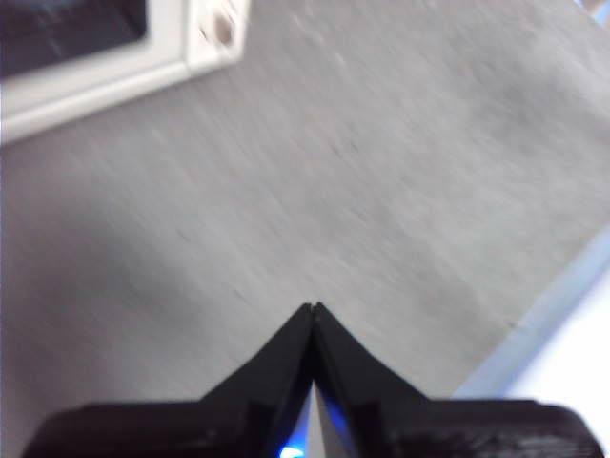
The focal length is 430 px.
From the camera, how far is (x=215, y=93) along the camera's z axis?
46.6 cm

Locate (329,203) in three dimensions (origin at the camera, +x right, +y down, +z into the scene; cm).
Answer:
(1.8, -2.7, 44.2)

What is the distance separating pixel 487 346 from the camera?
0.411 meters

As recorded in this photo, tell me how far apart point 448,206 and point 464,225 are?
27mm

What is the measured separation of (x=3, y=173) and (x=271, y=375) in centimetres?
38.4

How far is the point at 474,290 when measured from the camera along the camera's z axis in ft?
1.437

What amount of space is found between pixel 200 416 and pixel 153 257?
0.336m

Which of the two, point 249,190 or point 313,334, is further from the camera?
point 249,190

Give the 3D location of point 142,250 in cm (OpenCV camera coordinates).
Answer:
(-14.4, 1.8, 36.9)

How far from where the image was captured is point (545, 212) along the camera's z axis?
0.517 m

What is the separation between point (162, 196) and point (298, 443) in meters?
0.338

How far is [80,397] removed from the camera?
308mm

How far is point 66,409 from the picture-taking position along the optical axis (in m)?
0.302

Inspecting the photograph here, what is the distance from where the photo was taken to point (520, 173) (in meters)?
0.536

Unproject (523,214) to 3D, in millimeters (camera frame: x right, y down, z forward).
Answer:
(246, -18, 505)

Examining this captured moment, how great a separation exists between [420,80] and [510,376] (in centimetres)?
37.1

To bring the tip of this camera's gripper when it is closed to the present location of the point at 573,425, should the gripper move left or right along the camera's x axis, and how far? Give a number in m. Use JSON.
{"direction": "right", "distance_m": 0.032}

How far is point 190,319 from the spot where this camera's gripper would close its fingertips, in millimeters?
246

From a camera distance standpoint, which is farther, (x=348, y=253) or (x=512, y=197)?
(x=512, y=197)

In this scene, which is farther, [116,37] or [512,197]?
[512,197]

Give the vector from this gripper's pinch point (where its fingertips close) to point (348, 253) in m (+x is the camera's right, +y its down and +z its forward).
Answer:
(0.035, -0.004, 0.287)

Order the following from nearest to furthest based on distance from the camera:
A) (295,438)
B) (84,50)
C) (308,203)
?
(295,438) < (84,50) < (308,203)

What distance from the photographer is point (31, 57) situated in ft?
1.030

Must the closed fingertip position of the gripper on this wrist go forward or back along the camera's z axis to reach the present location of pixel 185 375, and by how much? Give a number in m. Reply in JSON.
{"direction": "forward", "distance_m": 0.200}

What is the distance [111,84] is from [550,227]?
0.485 metres

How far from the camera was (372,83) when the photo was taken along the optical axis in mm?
540

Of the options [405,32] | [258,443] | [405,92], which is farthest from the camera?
[405,32]
